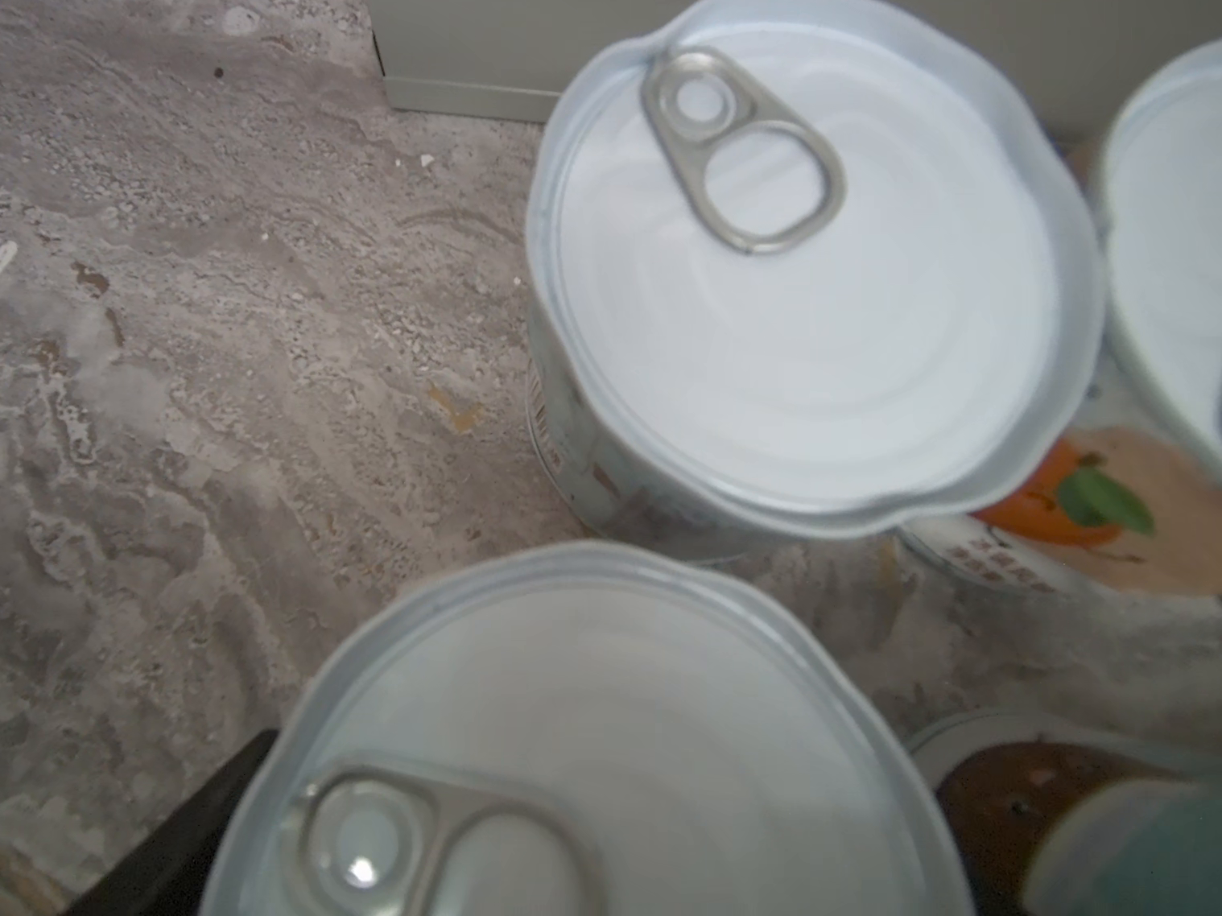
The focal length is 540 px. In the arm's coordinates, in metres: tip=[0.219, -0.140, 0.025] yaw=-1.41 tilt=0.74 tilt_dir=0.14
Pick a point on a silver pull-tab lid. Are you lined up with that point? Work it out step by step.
Silver pull-tab lid: at (694, 125)
Where the gripper would land, going straight down: (529, 736)
Error right in the picture ≈ 0.022 m
Error up in the picture ≈ 0.086 m
Picture right, in the arm's axes = (cos(yaw), sin(yaw)) = (cos(-1.41), sin(-1.41)) = (0.160, -0.987)
Picture up, in the arm's axes = (-sin(yaw), cos(yaw)) = (0.987, 0.160)
Move = error right × picture right + error up × picture up = 0.022 × (0.160, -0.987) + 0.086 × (0.987, 0.160) = (0.088, -0.008) m
Target = tip + move = (0.219, -0.140) + (0.088, -0.008) = (0.307, -0.148) m
Length of the move = √(0.088² + (-0.008)²) = 0.088 m
Lined up (within 0.02 m)? 0.088 ≥ 0.02, so no
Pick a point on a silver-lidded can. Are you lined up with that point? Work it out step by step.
Silver-lidded can: at (818, 310)
Where the gripper would land, going straight down: (529, 736)
Error right in the picture ≈ 0.037 m
Error up in the picture ≈ 0.059 m
Picture right, in the arm's axes = (cos(yaw), sin(yaw)) = (cos(-1.41), sin(-1.41)) = (0.160, -0.987)
Picture up, in the arm's axes = (-sin(yaw), cos(yaw)) = (0.987, 0.160)
Move = error right × picture right + error up × picture up = 0.037 × (0.160, -0.987) + 0.059 × (0.987, 0.160) = (0.064, -0.027) m
Target = tip + move = (0.219, -0.140) + (0.064, -0.027) = (0.283, -0.167) m
Length of the move = √(0.064² + (-0.027)²) = 0.069 m
Lined up (within 0.02 m)? 0.069 ≥ 0.02, so no
